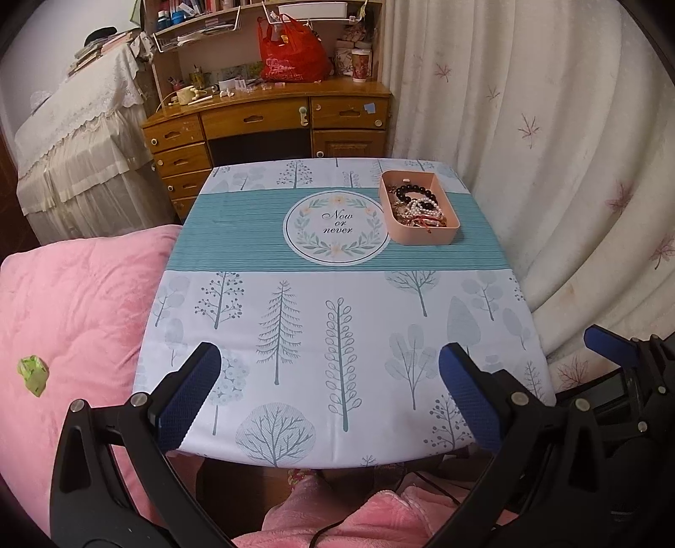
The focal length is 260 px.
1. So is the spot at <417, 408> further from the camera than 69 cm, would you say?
no
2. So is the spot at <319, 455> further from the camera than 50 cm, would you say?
no
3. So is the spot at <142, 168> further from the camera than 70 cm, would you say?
yes
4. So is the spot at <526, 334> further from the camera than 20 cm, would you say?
yes
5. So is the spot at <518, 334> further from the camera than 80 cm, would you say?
no
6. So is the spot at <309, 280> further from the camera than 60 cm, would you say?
no
